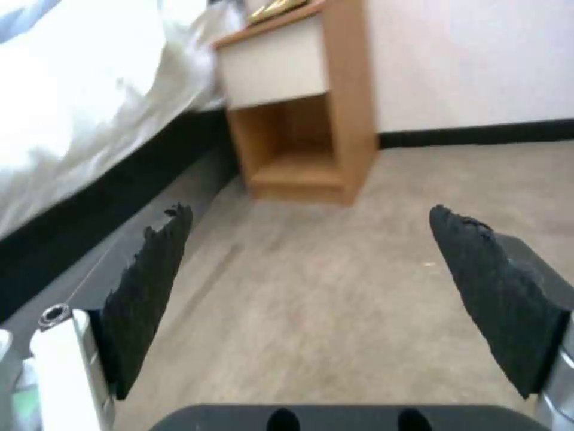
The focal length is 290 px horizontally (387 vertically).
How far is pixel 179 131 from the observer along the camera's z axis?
37.21 inches

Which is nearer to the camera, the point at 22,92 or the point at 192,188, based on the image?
the point at 22,92

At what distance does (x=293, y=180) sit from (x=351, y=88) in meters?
0.287

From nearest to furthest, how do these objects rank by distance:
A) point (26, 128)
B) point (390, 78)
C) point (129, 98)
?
1. point (26, 128)
2. point (129, 98)
3. point (390, 78)

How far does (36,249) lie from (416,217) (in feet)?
3.038

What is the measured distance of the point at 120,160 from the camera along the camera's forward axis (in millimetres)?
770

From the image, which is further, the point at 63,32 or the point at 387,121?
the point at 387,121

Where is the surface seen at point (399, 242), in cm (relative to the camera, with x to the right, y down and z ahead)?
(28.4, 4.9, 73.8)

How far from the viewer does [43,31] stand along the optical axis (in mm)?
644

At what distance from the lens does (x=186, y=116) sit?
3.157ft

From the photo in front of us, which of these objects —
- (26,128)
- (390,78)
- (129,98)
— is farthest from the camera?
(390,78)

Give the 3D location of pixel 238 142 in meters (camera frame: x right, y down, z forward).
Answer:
(-0.174, -0.200, 1.043)

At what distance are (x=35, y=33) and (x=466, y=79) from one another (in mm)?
1131

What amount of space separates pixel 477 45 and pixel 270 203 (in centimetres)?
73.8

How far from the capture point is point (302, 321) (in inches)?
25.65

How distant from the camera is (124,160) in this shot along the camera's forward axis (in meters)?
0.797

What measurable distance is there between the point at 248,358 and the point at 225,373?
52 millimetres

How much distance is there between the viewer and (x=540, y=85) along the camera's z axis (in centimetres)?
81.0

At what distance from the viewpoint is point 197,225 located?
1.121 metres

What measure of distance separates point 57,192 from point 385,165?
943mm

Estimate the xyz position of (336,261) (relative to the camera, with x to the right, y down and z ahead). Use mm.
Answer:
(128, 87, 757)

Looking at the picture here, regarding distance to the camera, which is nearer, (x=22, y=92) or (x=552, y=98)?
(x=22, y=92)

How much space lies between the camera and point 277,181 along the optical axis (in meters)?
1.041
